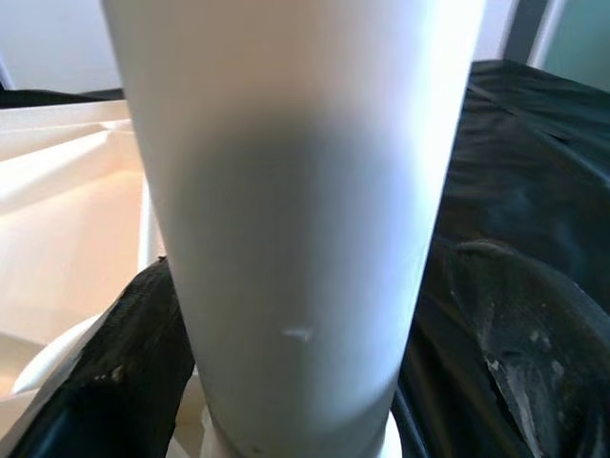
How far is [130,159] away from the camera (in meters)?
0.34

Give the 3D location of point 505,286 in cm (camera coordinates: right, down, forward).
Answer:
(3.9, 1.2, 7.5)

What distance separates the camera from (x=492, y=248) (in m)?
0.08

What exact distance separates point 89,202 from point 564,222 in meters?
0.34

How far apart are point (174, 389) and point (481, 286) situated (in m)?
0.06

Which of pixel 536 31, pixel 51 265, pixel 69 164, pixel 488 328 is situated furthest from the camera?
pixel 536 31

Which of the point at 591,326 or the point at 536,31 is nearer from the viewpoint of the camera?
the point at 591,326

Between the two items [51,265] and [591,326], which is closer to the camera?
[591,326]

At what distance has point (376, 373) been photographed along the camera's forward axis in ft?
0.21

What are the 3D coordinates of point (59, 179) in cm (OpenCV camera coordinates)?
(-19.6, -3.6, 30.9)

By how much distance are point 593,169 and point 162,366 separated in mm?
367

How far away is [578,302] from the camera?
0.07 metres

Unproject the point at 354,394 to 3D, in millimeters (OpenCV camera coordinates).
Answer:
(8, 28, 63)

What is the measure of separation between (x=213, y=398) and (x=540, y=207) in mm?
275

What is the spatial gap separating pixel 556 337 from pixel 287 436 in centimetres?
4.8

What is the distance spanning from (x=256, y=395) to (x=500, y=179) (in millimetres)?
302

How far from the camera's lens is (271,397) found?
6.2cm

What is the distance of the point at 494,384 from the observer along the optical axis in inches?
2.95

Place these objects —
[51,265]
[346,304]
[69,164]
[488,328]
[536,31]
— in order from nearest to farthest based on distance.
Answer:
[346,304], [488,328], [51,265], [69,164], [536,31]

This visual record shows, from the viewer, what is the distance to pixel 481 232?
249mm

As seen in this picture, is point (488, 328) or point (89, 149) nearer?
point (488, 328)

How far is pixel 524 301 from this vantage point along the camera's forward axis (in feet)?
0.23

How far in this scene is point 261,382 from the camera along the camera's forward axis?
0.06 m
